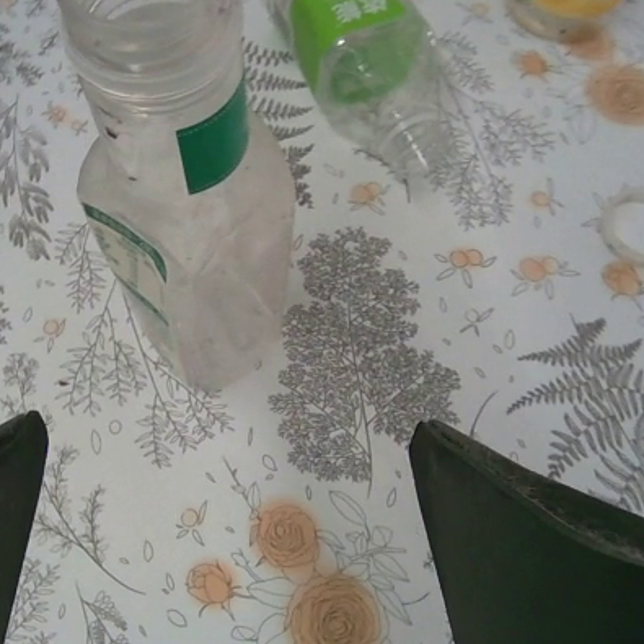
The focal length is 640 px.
**Question:** If the green-and-white label @ [139, 264] is nudged a bit to the left in the camera view, does the horizontal gap between it and the green label @ [335, 7] shrink? Format: JSON
**Answer:** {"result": "no"}

**Question:** Suppose a depth sensor's output is colored so far things are bright and near things are dark. Which of the green label @ [335, 7] or the green-and-white label @ [139, 264] shows up brighter? Format: JSON
**Answer:** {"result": "the green label"}

**Question:** Tracing a straight line with your finger from the green label @ [335, 7] toward the green-and-white label @ [139, 264], do you move right or left? Format: JSON
**Answer:** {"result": "left"}

